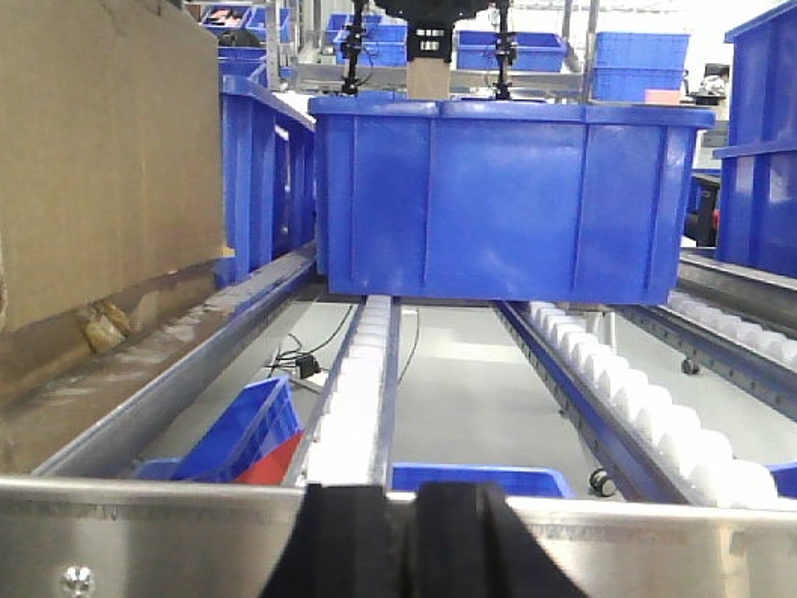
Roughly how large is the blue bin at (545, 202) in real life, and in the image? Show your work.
Real size ~ 32.8 cm
Edge pixels: (317, 191), (686, 209)
Size in the image = sqrt((686 - 317)**2 + (209 - 191)**2) = 369 px
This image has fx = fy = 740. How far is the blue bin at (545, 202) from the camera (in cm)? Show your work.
Distance = focal length * real size / size in the image = 740 * 32.8 / 369 = 65.8 cm
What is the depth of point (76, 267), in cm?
35.2
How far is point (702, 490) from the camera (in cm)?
28.6
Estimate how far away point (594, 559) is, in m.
0.212
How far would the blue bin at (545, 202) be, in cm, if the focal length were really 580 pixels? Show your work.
Distance = focal length * real size / size in the image = 580 * 32.8 / 369 = 51.6 cm
